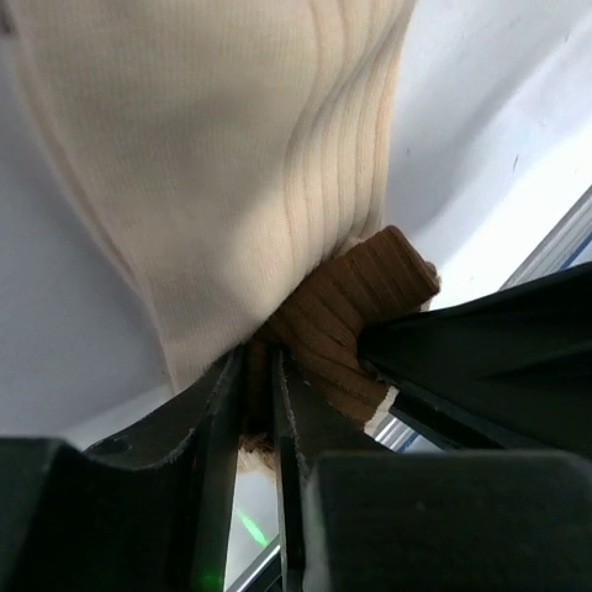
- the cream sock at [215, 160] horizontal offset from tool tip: left: 0.6 centimetres
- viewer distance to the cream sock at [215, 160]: 9.5 centimetres
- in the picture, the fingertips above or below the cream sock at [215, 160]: below
